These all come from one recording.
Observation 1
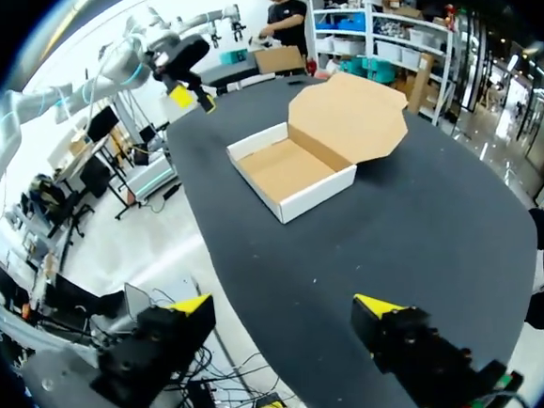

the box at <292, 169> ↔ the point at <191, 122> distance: 503 millimetres
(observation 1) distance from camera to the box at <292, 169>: 358 millimetres
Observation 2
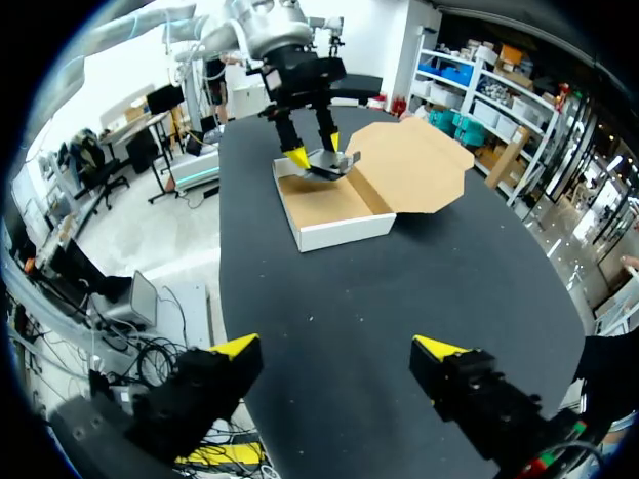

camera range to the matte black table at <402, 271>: 278 millimetres
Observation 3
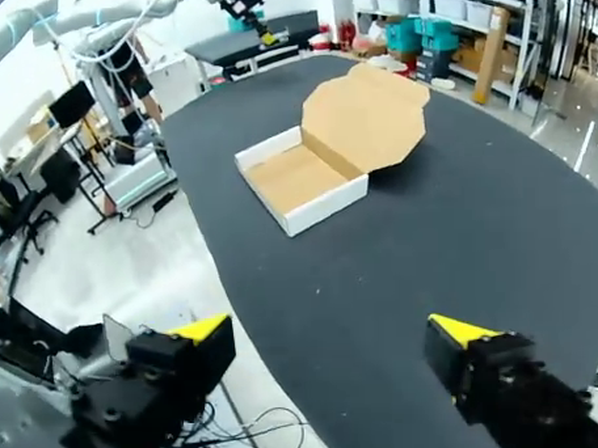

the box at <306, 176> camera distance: 474 millimetres
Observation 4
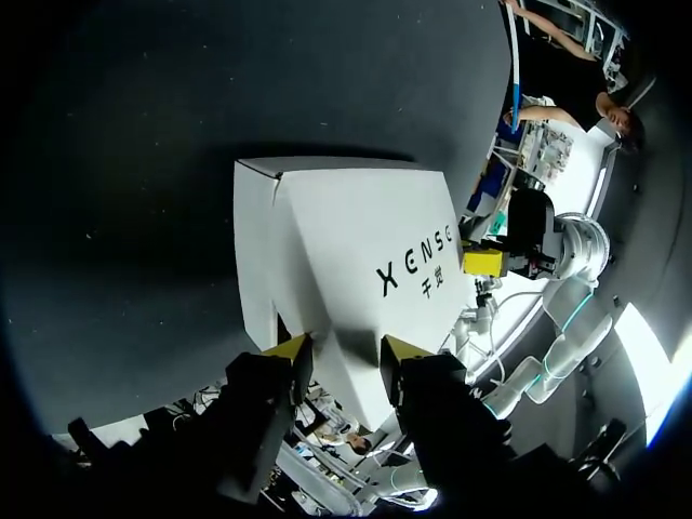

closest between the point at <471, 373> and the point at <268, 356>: the point at <268, 356>
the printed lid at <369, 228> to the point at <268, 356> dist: 79 millimetres
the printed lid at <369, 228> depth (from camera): 120 millimetres
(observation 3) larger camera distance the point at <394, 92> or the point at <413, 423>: the point at <394, 92>
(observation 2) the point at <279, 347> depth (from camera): 209 millimetres
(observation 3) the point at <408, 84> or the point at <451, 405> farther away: the point at <408, 84>
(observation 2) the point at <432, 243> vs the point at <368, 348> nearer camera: the point at <368, 348>
